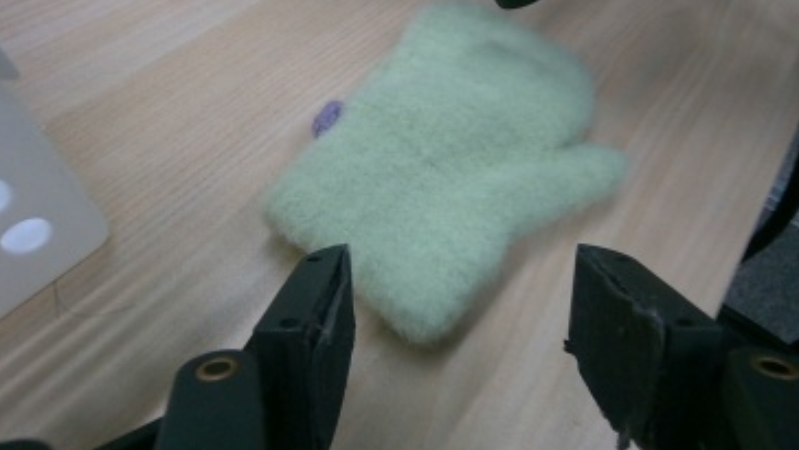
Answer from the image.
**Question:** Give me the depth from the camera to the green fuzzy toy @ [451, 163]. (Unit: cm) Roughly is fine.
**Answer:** 13 cm.

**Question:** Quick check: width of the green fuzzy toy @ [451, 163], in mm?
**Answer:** 64 mm.

